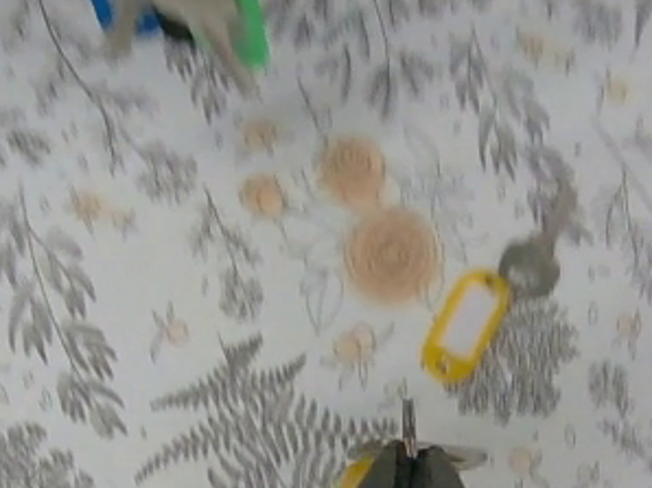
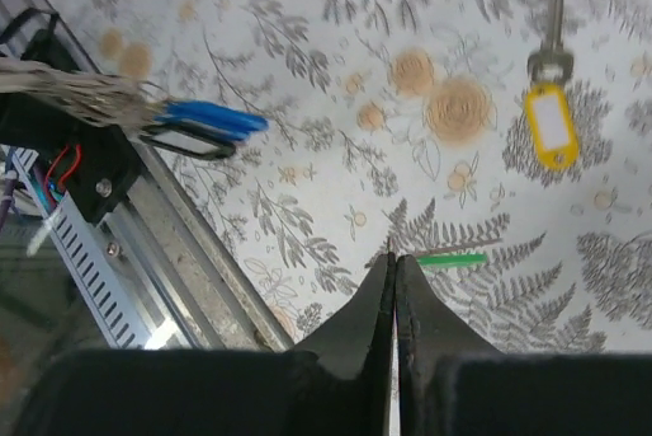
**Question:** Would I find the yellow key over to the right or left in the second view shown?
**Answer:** Right

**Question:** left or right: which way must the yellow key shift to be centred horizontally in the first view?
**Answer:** Left

